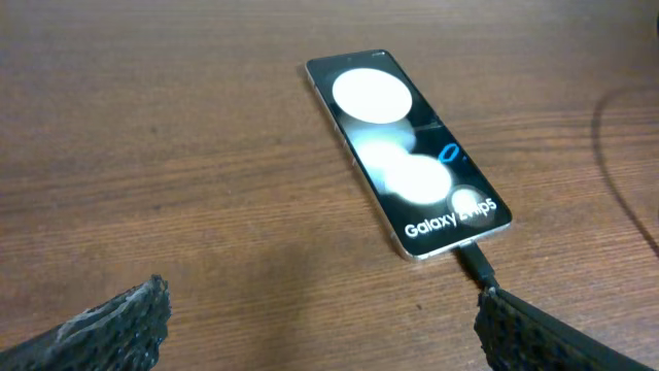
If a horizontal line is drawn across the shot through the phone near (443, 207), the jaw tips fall below it.
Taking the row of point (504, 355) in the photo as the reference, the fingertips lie above it.
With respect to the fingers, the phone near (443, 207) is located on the right.
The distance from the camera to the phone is 18.9 cm.
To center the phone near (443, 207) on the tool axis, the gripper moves 6.5 cm to the right and 2.2 cm down.
